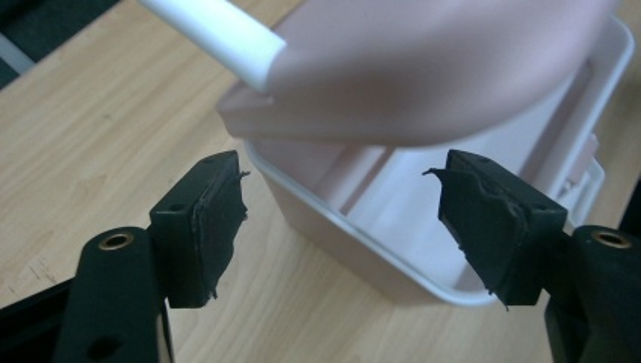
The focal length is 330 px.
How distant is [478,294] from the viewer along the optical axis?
0.492ft

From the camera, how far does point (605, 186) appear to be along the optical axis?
30.4 centimetres

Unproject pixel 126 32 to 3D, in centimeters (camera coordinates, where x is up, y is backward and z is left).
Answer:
(18.2, -39.7, 23.6)

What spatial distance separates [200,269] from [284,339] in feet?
0.689

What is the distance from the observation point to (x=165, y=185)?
0.314 metres

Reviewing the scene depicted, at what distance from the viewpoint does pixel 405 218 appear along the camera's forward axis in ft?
0.635

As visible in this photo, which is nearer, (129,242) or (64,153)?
(129,242)

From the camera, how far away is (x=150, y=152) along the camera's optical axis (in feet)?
1.079

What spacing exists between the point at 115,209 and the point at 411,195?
0.884 feet

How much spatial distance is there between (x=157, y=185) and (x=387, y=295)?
0.234 m

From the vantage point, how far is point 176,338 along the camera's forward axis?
0.259m

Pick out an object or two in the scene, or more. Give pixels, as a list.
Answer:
- lid (440, 68)

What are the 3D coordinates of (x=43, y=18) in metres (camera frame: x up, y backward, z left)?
(0.644, -1.292, 1.096)

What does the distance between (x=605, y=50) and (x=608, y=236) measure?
21.9 centimetres

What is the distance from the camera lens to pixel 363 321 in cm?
26.2

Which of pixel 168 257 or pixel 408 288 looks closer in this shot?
pixel 168 257

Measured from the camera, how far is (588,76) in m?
0.224

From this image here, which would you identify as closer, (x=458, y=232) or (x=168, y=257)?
(x=168, y=257)
